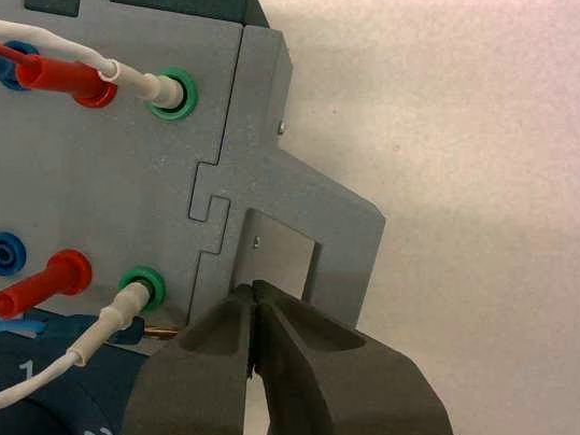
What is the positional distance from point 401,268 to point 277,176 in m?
0.112

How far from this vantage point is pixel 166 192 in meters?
0.125

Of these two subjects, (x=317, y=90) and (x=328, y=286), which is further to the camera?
(x=317, y=90)

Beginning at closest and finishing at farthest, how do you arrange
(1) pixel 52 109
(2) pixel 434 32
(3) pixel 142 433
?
(3) pixel 142 433, (1) pixel 52 109, (2) pixel 434 32

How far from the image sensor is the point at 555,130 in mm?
201

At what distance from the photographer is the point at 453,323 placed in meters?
0.220

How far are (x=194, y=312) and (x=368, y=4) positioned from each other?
0.474ft

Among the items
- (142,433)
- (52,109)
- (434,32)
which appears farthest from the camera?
(434,32)

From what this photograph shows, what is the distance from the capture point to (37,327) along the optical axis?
0.134m

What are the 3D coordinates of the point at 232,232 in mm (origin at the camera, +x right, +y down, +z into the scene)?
(-16, 4, 127)

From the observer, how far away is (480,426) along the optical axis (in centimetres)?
23.0

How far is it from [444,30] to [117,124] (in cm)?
14.1

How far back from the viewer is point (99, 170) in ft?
0.409

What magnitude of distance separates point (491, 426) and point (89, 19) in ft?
0.787

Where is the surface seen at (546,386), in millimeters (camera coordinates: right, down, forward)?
(114, 76, 224)

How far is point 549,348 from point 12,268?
22.2cm

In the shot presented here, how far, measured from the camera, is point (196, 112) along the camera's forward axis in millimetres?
121

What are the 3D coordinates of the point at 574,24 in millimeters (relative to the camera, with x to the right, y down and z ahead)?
(109, -75, 193)

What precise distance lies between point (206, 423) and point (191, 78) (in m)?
0.085

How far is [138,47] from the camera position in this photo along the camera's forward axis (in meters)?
0.118

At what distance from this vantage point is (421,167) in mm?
207

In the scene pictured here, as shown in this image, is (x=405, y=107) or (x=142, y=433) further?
(x=405, y=107)

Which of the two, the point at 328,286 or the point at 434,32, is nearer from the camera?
the point at 328,286
